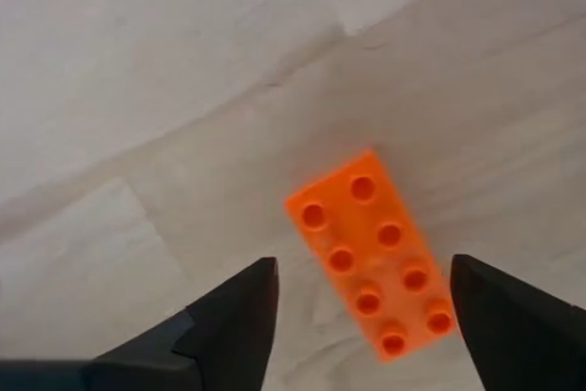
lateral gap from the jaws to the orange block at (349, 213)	3 millimetres to the left
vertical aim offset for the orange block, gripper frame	13 millimetres up
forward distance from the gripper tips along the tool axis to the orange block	13 millimetres
